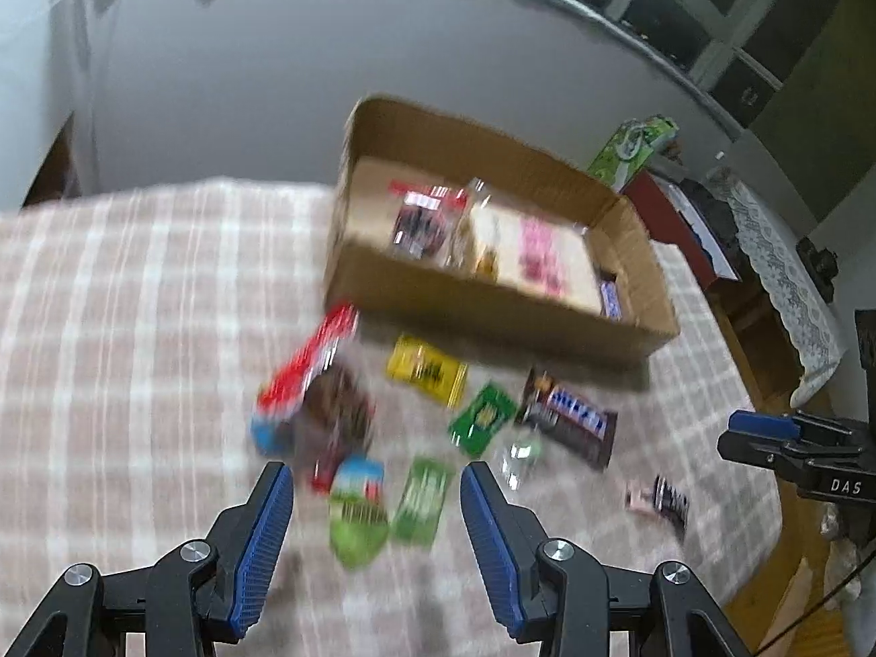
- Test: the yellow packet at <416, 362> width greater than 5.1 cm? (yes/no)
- No
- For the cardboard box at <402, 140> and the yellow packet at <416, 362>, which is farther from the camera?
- The cardboard box
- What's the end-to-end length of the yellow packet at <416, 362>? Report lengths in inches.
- 1.9 in
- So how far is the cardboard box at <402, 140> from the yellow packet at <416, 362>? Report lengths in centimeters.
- 19.1 cm
